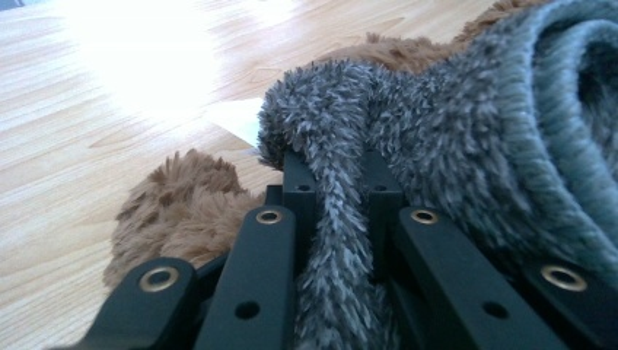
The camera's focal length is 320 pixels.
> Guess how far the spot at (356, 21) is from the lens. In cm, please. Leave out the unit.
33.7
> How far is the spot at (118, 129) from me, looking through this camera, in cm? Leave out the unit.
22.4
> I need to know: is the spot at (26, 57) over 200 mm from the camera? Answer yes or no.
yes
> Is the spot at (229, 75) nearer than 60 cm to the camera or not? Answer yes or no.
yes
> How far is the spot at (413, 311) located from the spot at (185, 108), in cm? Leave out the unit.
22.4
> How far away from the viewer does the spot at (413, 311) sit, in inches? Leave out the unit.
2.7
